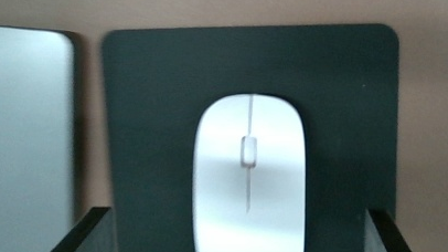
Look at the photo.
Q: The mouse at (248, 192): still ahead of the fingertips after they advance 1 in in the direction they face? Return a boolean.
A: true
